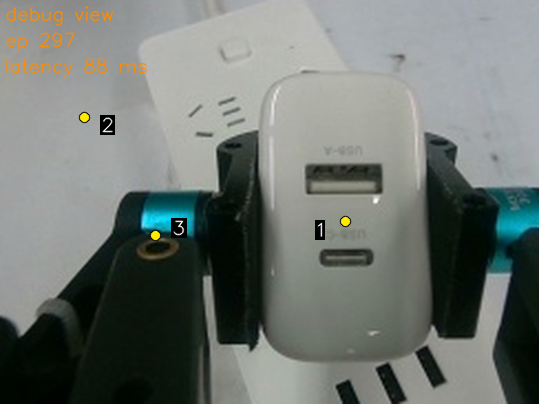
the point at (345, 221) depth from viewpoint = 9.6 cm
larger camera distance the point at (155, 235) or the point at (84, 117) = the point at (84, 117)
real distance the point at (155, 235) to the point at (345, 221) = 3.7 cm
